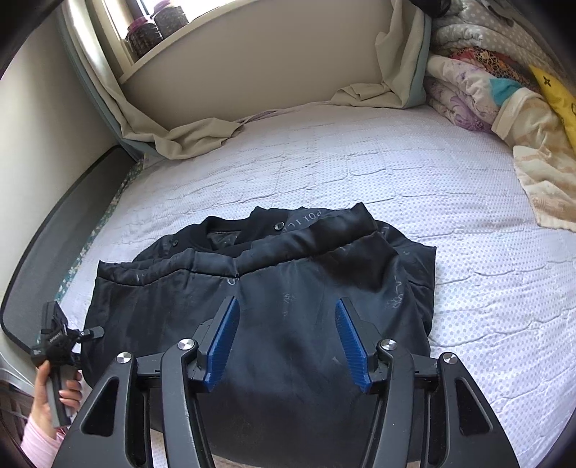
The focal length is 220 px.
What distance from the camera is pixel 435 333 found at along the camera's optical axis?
178mm

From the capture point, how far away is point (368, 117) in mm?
541

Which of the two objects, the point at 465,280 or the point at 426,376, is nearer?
the point at 426,376

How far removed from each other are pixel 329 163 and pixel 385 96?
1.476 feet

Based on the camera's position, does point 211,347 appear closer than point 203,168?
Yes

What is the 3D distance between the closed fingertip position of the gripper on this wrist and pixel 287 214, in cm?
23.1

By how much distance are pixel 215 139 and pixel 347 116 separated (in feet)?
1.600

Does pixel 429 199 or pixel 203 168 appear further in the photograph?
pixel 203 168

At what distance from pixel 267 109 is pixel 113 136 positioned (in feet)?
2.969

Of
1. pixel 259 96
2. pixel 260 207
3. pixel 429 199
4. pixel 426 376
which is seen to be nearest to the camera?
pixel 426 376

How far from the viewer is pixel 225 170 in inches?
22.69

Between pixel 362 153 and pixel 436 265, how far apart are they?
0.295m

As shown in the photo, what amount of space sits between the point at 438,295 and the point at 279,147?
1.695 ft

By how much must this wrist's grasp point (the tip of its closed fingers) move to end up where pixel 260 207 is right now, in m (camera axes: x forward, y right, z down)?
(0.297, -0.050, -0.113)

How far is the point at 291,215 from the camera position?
33.4cm

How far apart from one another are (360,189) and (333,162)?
11.7 cm

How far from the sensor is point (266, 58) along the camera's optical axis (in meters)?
0.628

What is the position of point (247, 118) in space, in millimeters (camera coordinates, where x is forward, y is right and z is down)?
(820, -159, -538)

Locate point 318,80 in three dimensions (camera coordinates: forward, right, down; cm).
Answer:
(68.8, 12.8, -64.8)

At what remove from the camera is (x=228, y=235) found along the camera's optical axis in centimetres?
37.2

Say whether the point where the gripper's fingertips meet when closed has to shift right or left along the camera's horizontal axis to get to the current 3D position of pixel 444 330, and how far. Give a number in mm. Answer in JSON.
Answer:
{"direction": "right", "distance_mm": 164}

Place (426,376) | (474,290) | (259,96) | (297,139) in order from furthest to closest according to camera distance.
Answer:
(259,96) → (297,139) → (474,290) → (426,376)

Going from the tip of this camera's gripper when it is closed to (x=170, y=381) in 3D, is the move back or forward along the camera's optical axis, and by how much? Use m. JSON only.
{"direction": "back", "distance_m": 0.073}

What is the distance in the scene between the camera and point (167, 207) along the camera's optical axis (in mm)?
576

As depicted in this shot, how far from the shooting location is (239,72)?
0.680m

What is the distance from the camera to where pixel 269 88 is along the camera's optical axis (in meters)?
0.731

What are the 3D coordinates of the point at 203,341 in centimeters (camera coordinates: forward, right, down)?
(8.0, -3.3, 3.8)
